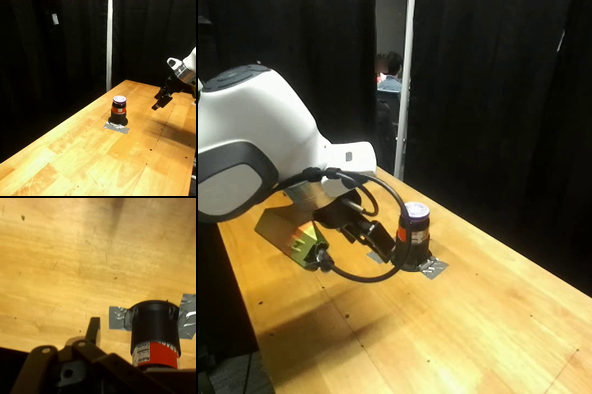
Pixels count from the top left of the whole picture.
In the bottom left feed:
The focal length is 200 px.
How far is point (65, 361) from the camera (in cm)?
11.0
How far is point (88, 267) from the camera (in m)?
0.29
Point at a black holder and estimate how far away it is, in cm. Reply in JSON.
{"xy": [154, 326], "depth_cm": 30.7}
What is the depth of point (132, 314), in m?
0.35
